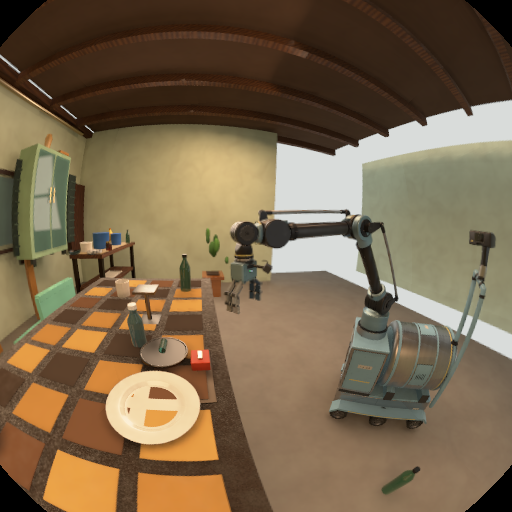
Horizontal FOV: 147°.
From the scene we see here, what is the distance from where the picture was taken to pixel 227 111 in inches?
102.86

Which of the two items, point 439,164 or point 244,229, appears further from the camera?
point 439,164

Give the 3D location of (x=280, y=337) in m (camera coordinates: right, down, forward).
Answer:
(0.267, 0.887, 2.033)

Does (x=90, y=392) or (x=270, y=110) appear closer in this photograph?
(x=90, y=392)

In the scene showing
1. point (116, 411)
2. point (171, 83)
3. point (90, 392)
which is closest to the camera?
point (116, 411)

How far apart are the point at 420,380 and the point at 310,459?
0.759 metres

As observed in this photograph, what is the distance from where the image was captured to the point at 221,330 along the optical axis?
2.121m

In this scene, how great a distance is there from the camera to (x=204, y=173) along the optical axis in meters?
3.374

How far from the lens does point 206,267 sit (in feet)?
12.172

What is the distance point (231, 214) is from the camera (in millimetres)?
3653

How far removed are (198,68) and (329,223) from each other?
8.106ft

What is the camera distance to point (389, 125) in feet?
7.774

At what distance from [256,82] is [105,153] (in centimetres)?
306.9

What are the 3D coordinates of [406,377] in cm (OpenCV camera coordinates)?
(83.9, 67.7, 73.7)

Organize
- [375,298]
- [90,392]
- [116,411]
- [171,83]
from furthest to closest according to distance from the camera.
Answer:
[171,83] > [375,298] > [90,392] > [116,411]

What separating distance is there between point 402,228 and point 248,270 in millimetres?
4537

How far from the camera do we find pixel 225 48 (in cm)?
125.0

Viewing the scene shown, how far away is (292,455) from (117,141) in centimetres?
487.7

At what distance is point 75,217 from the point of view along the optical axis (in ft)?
8.351

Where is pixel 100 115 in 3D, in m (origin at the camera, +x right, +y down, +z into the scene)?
(-2.614, -2.362, 2.010)

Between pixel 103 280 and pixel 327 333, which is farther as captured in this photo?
pixel 327 333

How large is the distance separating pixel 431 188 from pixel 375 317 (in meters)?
3.818

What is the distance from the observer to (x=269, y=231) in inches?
24.34
